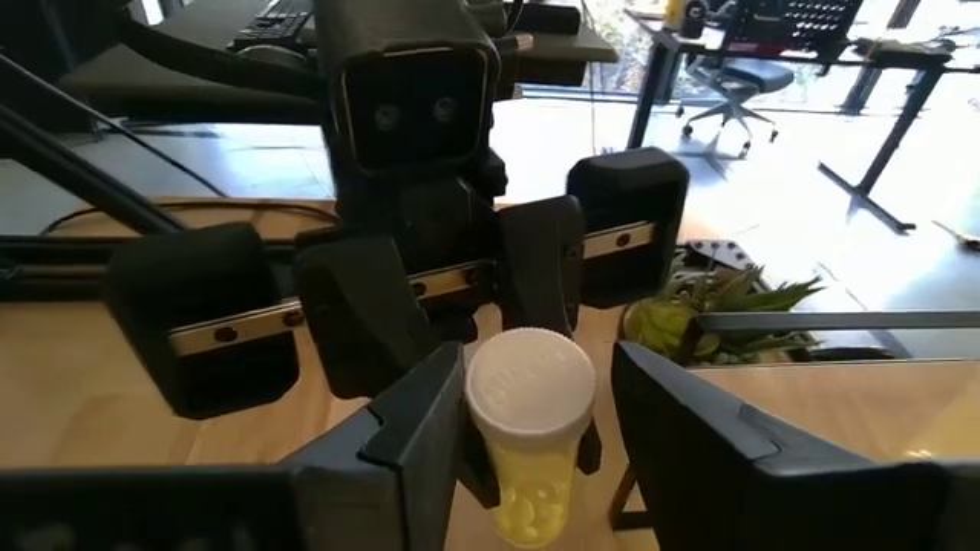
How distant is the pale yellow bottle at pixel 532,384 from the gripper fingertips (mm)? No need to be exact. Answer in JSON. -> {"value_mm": 16}
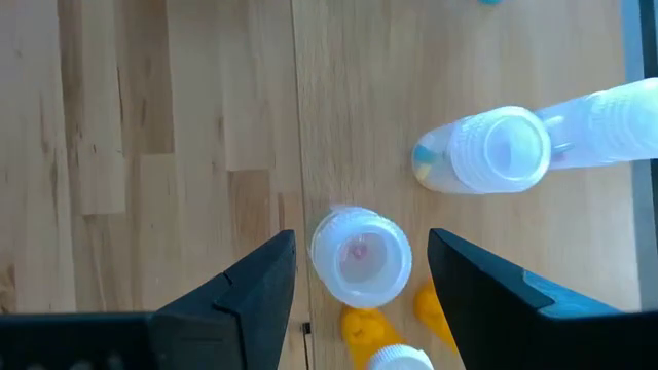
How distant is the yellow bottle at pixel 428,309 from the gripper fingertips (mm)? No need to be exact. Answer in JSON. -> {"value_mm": 83}
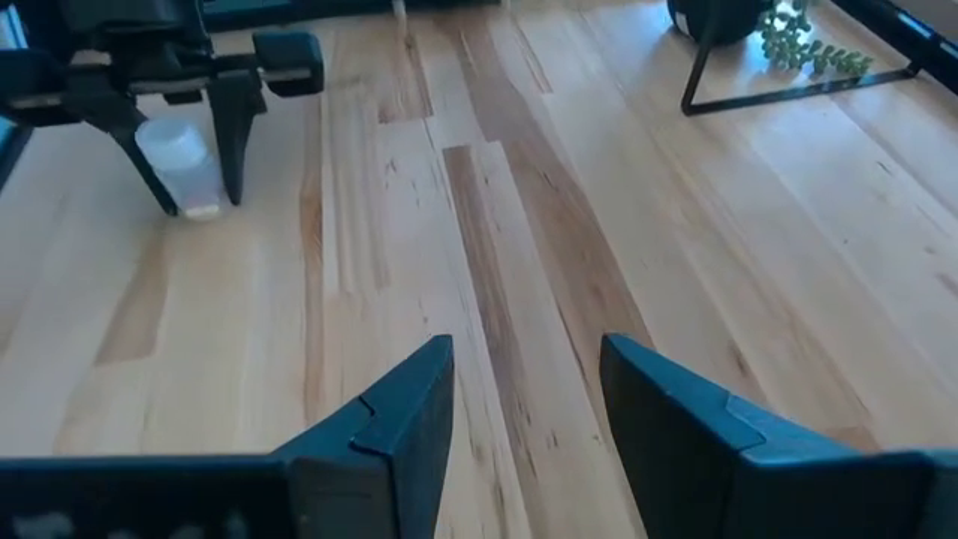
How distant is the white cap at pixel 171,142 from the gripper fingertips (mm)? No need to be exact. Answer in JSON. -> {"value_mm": 270}
